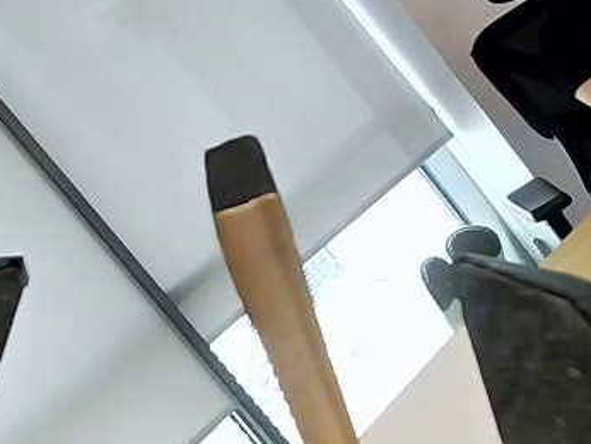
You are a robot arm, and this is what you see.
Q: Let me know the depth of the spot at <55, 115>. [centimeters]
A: About 146.1 cm
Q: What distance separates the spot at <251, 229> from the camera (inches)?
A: About 3.3 in
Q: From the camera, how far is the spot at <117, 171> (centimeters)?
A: About 150.4 cm
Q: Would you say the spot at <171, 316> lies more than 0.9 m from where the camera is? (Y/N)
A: Y
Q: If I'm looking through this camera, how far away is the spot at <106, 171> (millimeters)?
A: About 1493 mm
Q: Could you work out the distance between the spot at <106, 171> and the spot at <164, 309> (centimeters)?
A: About 44.6 cm
